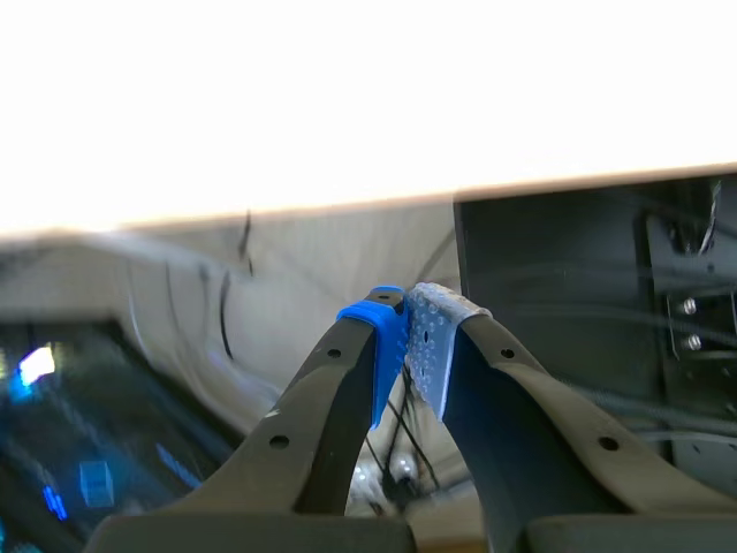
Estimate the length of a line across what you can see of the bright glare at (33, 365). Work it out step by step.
Actual span ≈ 5.7 cm
Edge pixels: (20, 373), (52, 356)
Apparent span = sqrt((52 - 20)^2 + (373 - 356)^2) = 36 px
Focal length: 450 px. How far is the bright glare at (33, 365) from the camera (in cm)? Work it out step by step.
Depth = focal length * actual span / apparent span = 450 * 5.7 / 36 = 71.2 cm
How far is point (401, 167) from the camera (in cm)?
17.4
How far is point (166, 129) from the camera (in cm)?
17.6
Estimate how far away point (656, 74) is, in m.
0.174
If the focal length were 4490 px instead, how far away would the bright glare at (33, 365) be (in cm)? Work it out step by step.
Depth = focal length * actual span / apparent span = 4490 * 5.7 / 36 = 710.9 cm
